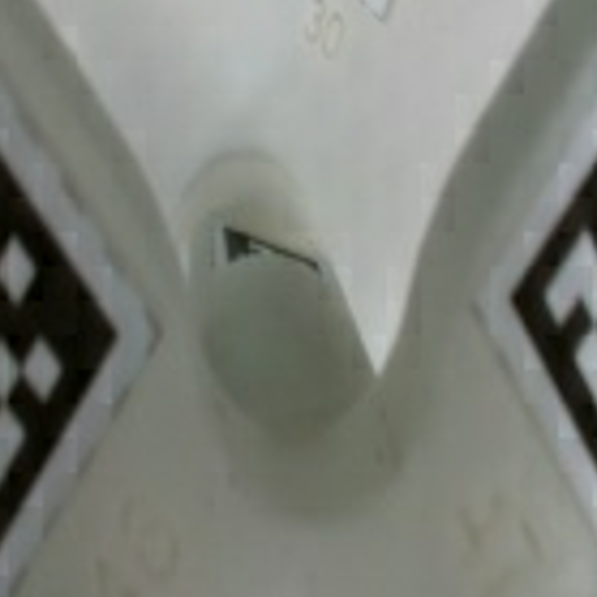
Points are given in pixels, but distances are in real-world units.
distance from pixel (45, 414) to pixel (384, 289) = 5 in.
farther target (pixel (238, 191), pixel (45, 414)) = Pixel (238, 191).
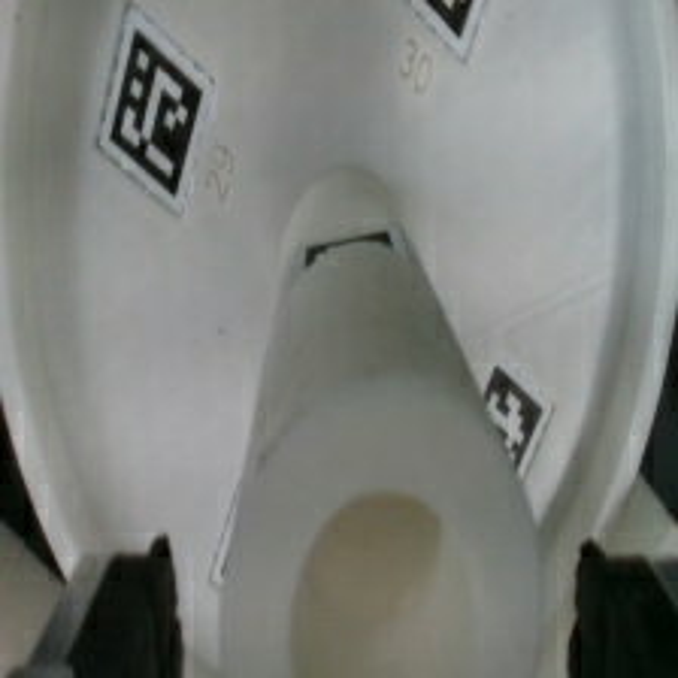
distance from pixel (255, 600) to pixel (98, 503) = 5 in.
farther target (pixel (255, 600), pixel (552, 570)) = Pixel (552, 570).
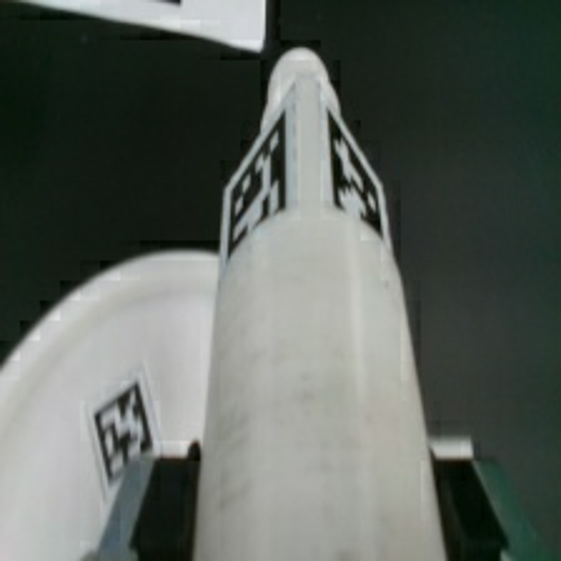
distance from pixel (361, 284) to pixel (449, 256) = 6 in.
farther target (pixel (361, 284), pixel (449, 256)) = Pixel (449, 256).
